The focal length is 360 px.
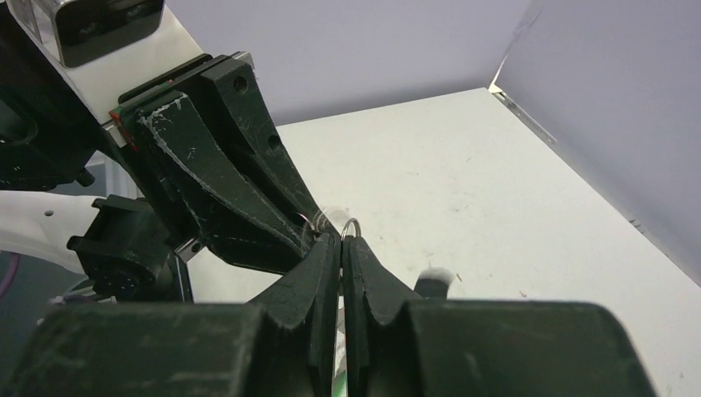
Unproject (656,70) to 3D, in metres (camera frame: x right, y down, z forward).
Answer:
(0.492, -0.202, 0.564)

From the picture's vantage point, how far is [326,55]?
2.075 ft

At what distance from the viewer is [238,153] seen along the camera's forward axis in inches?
6.68

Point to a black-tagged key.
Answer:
(434,281)

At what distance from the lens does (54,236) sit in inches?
12.83

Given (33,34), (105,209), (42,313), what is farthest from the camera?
(42,313)

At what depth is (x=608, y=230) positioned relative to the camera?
1.983ft

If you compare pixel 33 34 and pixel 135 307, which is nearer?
pixel 135 307

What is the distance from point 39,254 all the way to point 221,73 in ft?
1.021

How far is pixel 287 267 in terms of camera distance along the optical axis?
0.623 feet

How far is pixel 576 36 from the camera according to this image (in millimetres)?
665

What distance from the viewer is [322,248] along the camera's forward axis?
0.402ft

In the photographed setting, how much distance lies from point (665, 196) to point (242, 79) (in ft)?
2.414

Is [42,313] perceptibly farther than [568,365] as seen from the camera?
Yes

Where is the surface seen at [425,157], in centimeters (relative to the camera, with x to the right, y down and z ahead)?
(14.4, -7.5, 67.0)

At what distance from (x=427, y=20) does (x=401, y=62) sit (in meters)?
0.089

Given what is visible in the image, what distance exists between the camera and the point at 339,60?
65.1 cm

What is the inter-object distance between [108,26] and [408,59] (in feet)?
2.136
